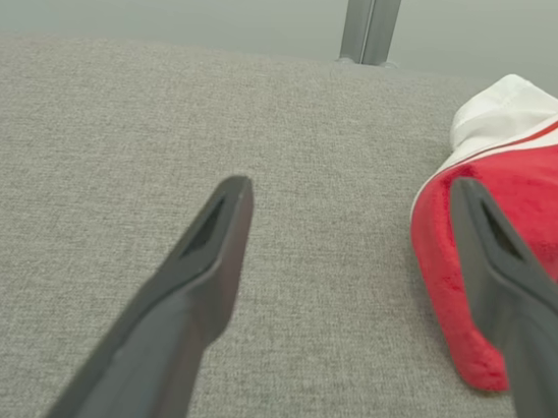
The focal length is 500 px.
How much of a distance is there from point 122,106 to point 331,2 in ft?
1.475

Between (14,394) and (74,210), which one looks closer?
(14,394)

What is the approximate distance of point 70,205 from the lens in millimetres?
239

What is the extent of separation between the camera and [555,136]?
0.215 m

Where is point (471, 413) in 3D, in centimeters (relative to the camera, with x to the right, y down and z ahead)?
(6.9, 7.4, 17.8)

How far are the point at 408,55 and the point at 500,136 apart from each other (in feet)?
1.681

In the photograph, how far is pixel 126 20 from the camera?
68.7 cm

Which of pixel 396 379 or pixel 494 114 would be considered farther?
pixel 494 114

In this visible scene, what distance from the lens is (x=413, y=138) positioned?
30.7 centimetres

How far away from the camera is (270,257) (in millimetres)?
222

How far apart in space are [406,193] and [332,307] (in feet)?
0.290

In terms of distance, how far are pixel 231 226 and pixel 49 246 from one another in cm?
15.5

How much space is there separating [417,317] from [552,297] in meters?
0.139

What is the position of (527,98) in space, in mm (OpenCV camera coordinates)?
(132, -59, 247)

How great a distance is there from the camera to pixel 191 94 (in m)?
0.327

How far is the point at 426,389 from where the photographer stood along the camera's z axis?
7.22 inches

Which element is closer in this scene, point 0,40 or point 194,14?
point 0,40

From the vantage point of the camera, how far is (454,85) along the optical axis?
0.396 metres

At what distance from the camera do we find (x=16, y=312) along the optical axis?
196 mm

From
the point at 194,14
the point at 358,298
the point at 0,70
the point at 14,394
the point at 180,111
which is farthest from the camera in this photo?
the point at 194,14

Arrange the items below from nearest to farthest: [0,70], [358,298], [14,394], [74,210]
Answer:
1. [14,394]
2. [358,298]
3. [74,210]
4. [0,70]

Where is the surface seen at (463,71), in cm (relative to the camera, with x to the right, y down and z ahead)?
(28.0, -20.9, 71.7)

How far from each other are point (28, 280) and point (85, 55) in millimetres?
220
